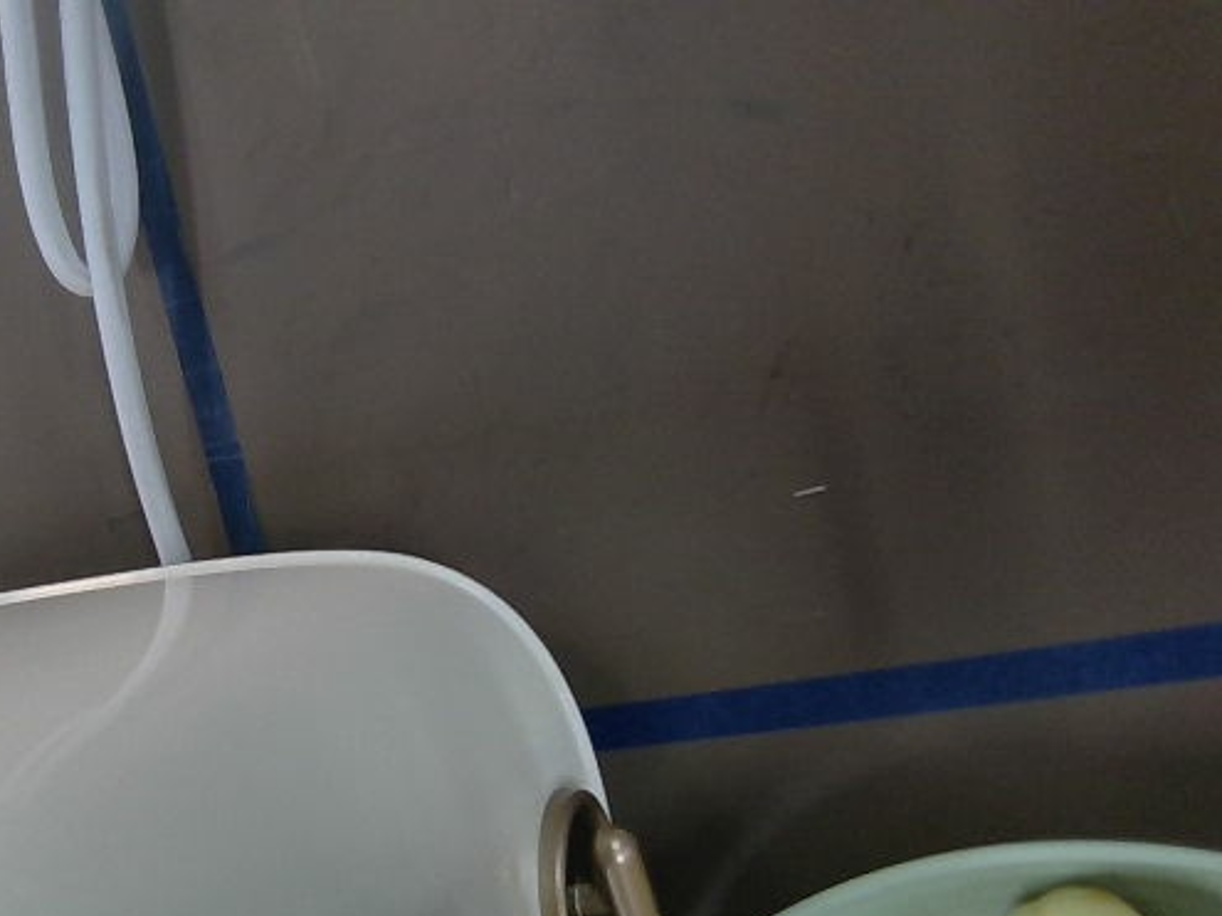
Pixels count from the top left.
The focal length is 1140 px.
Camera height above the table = 23.2 cm
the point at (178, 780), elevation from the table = 11.4 cm
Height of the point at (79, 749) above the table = 11.8 cm
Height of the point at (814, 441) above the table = 0.0 cm
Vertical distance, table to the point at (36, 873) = 13.8 cm
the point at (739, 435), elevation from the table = 0.0 cm
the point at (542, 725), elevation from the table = 3.0 cm
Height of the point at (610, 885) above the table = 4.7 cm
